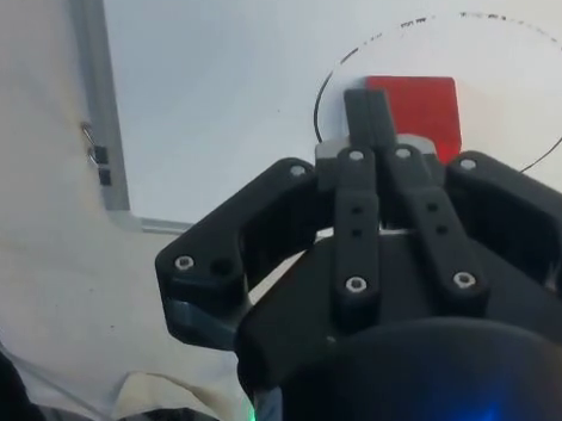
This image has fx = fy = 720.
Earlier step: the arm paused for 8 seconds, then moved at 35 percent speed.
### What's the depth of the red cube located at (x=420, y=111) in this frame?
The red cube located at (x=420, y=111) sits 0.390 m from the camera.

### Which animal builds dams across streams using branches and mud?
A beaver

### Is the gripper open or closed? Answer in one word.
Closed

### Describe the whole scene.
A black robot gripper reaches over a white board with a grey frame, which lies on a pale surface. A red block sits on the board inside a rough, broken loop drawn in black. Some light-coloured cloth and dark items show near the bottom left.

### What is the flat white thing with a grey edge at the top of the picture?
A whiteboard

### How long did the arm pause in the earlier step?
8 seconds

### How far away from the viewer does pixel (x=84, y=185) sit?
The distance from the camera to pixel (x=84, y=185) is 0.527 m.

